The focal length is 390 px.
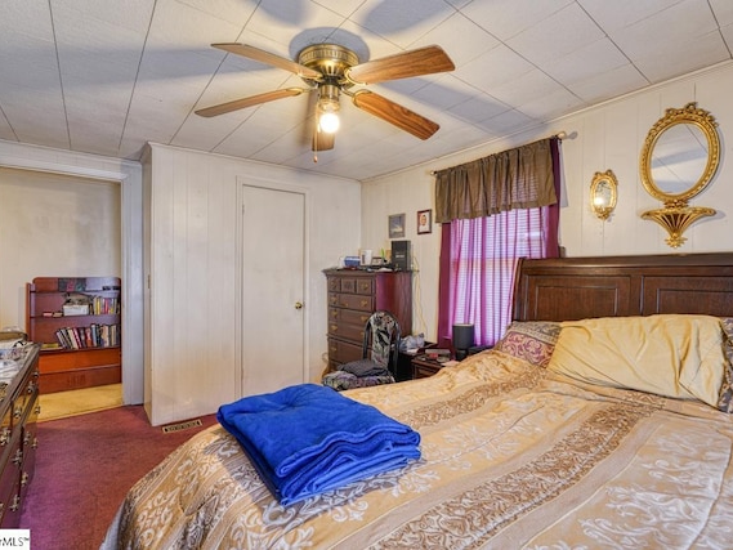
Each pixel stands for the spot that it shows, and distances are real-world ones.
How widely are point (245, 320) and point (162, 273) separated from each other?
84 cm

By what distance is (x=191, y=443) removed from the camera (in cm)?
134

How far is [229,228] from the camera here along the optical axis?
11.9ft

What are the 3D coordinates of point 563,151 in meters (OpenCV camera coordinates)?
(1.32, -0.83, 2.54)

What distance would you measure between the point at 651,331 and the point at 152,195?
3.55m

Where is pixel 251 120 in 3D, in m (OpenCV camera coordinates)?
(-0.79, -1.06, 2.68)

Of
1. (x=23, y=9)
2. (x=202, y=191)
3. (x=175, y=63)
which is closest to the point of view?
(x=23, y=9)

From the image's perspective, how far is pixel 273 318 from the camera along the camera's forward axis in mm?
3910

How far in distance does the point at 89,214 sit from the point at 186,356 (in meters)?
2.52

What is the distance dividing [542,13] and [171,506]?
219 cm

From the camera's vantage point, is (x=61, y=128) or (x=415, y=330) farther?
(x=415, y=330)

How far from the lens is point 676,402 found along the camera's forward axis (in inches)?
61.6

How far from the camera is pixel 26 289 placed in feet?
14.1

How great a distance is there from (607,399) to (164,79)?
8.90 feet

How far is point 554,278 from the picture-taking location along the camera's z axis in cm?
249

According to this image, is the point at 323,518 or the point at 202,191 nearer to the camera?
the point at 323,518

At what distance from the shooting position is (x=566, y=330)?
2061mm

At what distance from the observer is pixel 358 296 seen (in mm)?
3698

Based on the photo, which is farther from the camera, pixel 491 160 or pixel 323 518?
pixel 491 160

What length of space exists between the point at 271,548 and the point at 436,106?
7.75 ft

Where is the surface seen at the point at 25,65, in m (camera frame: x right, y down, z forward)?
(-1.71, -1.06, 1.99)

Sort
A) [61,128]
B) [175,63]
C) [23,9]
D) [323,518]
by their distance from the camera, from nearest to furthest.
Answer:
1. [323,518]
2. [23,9]
3. [175,63]
4. [61,128]

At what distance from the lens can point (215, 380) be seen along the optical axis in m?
3.57
